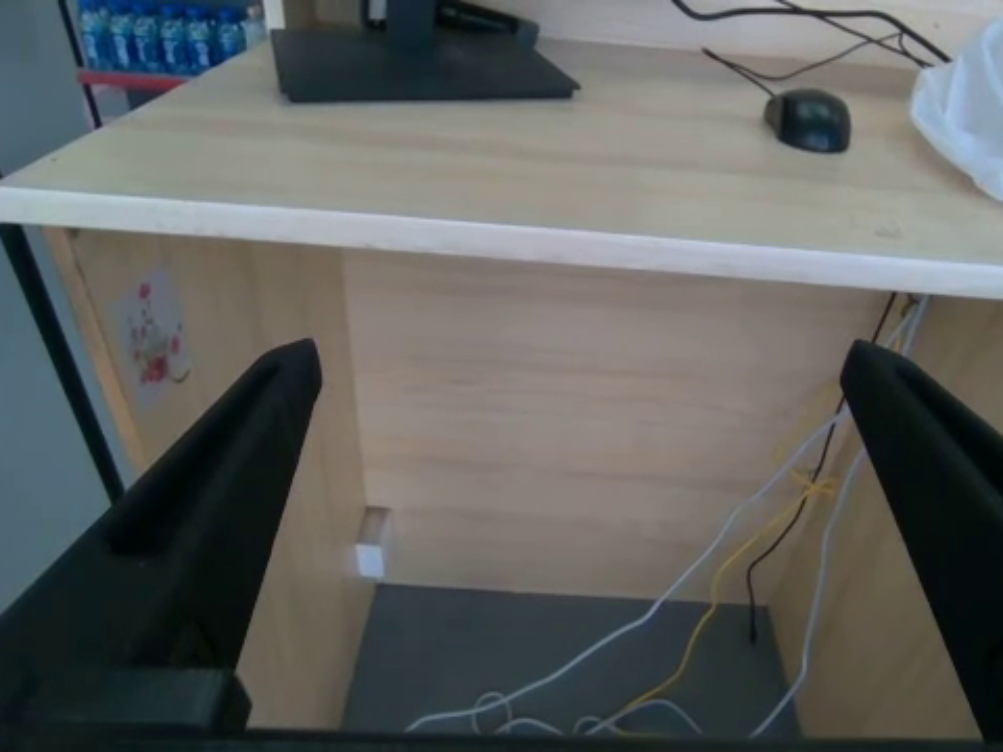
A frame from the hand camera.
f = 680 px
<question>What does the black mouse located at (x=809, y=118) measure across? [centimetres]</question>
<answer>approximately 5.5 cm</answer>
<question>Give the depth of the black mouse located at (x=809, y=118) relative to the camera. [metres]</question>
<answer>approximately 0.468 m</answer>
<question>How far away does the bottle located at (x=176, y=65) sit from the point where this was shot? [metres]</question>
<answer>approximately 1.268 m</answer>
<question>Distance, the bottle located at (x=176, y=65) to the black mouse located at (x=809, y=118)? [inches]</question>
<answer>approximately 49.1 in</answer>
